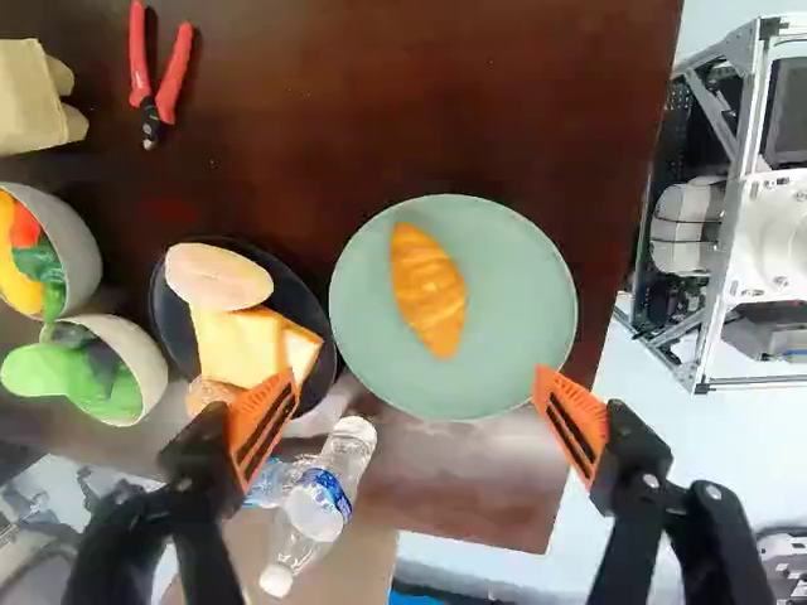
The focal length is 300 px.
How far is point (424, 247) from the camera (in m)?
0.274
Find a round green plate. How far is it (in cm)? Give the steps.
Position in the image: (523, 304)
Edges: (369, 389), (533, 225)
Size in pixels = √((533 − 369)² + (389 − 225)²) = 232 px
True size ≈ 25.3 cm
Distance = focal length × true size ÷ size in pixels = 300 × 25.3 ÷ 232 = 32.7 cm
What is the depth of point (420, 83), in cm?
25.2
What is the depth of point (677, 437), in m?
1.153
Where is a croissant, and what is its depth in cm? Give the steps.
Position in the image: (428, 291)
Edges: (426, 233), (432, 353)
Size in pixels = √((432 − 426)² + (353 − 233)²) = 120 px
True size ≈ 11.9 cm
Distance = focal length × true size ÷ size in pixels = 300 × 11.9 ÷ 120 = 29.8 cm
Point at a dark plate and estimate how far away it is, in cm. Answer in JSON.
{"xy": [323, 373], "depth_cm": 38.2}
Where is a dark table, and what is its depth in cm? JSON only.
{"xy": [440, 76], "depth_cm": 24.8}
